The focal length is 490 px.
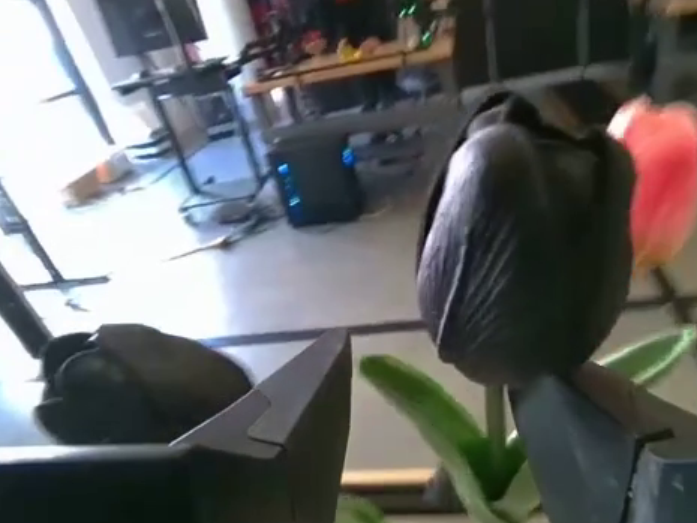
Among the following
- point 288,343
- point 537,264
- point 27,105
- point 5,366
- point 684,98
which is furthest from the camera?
point 27,105

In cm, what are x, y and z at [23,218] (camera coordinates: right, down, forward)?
(-173.4, -23.3, 275.5)

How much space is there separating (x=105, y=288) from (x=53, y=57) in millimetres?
2978

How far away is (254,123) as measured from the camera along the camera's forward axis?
139.83 inches

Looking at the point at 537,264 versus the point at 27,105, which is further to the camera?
the point at 27,105

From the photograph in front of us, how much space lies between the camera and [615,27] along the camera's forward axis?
4.097 m

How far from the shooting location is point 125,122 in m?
5.170

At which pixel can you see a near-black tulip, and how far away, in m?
(525, 251), 0.075 m

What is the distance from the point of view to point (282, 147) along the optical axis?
285.6cm

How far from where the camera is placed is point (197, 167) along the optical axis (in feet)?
14.327

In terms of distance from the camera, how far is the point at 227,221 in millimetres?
3410

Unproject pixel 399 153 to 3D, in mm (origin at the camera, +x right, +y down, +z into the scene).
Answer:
(339, -705, 3159)

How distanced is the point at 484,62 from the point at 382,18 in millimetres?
1899

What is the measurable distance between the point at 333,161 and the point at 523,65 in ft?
8.974

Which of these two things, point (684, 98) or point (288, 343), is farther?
point (684, 98)

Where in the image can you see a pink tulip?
(660, 159)

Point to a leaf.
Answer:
[450,429]

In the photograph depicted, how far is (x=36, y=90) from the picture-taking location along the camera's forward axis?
451.4 centimetres

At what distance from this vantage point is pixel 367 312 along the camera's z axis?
215.6 centimetres

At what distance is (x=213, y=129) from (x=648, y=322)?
170.90 inches
